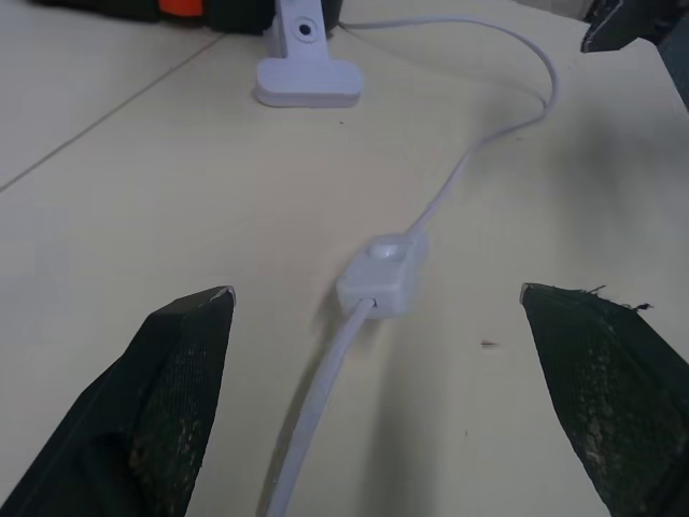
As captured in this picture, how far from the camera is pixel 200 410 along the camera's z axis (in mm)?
78

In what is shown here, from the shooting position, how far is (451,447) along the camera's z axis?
0.151 meters

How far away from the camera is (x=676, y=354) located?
65 mm

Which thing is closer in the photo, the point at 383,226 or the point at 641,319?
the point at 641,319

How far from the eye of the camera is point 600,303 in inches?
3.08

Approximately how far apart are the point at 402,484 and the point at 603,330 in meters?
0.097

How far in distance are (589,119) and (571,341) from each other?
31.8 cm

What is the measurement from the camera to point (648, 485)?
0.203ft

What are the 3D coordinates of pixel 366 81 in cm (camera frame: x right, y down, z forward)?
(1.7, -13.5, 31.8)

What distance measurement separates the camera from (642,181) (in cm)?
28.5

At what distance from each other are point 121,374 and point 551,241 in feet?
0.735

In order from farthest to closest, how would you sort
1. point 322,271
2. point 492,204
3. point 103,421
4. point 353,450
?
point 492,204, point 322,271, point 353,450, point 103,421

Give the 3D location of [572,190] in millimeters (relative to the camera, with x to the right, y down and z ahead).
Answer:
(144, -45, 266)

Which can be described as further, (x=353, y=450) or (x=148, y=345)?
(x=353, y=450)

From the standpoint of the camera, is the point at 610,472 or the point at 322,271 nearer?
the point at 610,472

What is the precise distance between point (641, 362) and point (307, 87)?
255 mm

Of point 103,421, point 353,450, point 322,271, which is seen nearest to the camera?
point 103,421

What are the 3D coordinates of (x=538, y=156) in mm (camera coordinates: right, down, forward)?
(131, -70, 284)

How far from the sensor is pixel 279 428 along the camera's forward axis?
5.67 inches

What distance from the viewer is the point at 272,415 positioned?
0.480ft

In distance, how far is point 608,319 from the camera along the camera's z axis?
73 mm

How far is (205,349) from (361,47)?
13.26 inches

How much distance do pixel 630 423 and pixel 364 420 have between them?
0.328 ft
